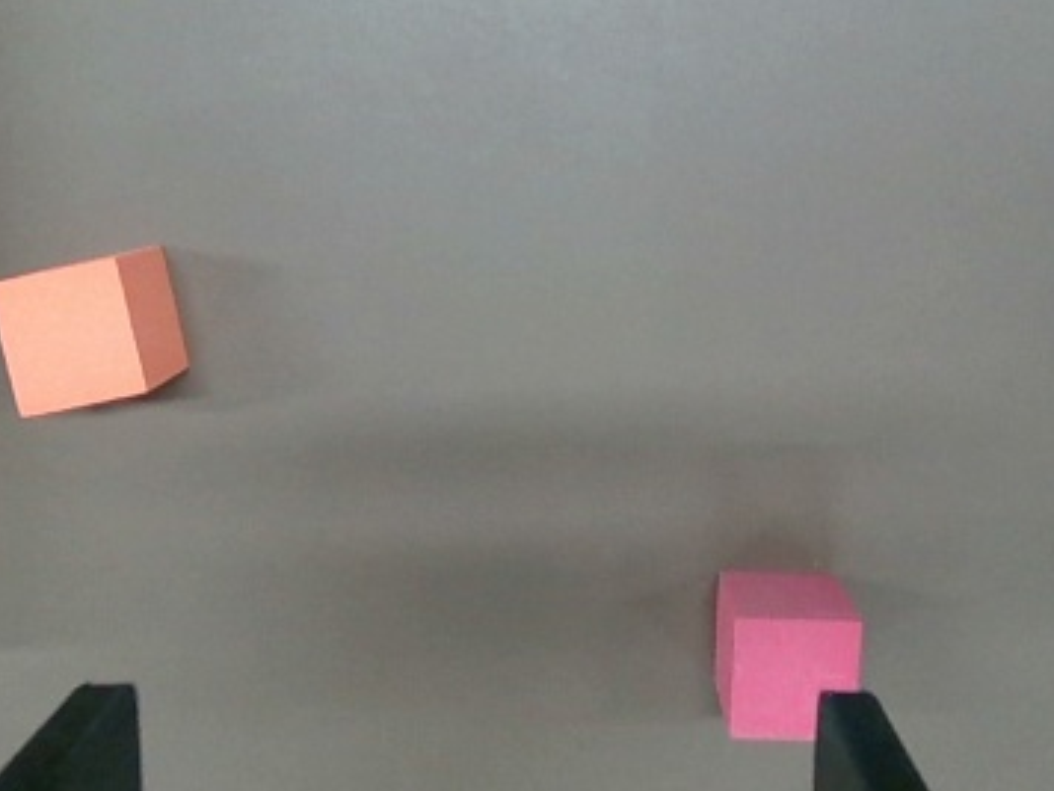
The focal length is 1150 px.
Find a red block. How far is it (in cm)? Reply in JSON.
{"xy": [786, 626], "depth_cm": 52.0}
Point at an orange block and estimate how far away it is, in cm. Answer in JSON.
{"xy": [87, 330], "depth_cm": 50.4}
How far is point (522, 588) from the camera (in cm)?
57.9
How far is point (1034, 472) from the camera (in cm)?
57.0
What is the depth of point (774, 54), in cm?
54.7
